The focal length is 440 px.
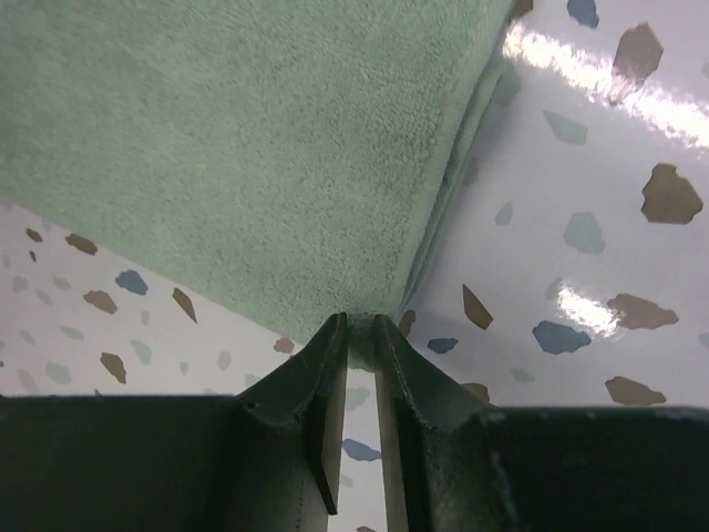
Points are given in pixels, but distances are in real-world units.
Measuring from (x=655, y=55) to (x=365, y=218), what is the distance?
0.097 m

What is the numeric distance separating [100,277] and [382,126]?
163 mm

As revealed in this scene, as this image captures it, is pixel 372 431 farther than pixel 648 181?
Yes

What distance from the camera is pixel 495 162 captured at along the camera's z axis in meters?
0.142

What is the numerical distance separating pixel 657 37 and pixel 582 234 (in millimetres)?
58

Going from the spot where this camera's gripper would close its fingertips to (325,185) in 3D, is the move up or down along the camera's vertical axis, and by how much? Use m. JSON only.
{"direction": "up", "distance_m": 0.049}

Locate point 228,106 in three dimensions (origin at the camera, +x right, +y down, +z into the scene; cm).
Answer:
(-4.9, -6.0, 15.8)

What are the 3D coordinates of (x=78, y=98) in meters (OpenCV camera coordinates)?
(-0.117, -0.072, 0.177)

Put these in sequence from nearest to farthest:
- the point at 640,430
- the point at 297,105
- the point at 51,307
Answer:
the point at 640,430 → the point at 297,105 → the point at 51,307

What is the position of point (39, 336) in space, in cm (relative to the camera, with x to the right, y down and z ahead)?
(-18.5, 3.6, 24.5)

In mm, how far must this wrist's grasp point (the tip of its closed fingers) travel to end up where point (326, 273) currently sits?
28

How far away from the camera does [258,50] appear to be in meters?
0.147

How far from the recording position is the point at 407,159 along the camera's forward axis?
0.144 m

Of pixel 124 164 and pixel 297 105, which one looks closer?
pixel 297 105

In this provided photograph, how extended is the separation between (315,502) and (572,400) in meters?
0.110

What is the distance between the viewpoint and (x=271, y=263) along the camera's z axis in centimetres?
17.3

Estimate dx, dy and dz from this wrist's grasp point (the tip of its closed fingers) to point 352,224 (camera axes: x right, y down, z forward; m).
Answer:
(-0.002, -0.035, 0.007)

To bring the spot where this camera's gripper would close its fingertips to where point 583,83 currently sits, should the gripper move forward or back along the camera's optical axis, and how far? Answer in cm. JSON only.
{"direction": "back", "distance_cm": 2.2}

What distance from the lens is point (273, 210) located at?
16.5 centimetres

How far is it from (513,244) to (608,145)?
0.135 feet

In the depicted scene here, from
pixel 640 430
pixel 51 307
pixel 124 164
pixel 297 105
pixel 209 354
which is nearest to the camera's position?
pixel 640 430

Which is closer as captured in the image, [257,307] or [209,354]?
[257,307]

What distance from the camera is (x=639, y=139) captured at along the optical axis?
12.8 centimetres

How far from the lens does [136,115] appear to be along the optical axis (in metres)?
0.171

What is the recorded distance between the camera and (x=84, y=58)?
0.557 feet

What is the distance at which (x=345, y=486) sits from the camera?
21.0cm

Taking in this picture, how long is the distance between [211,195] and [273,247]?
1.28 inches
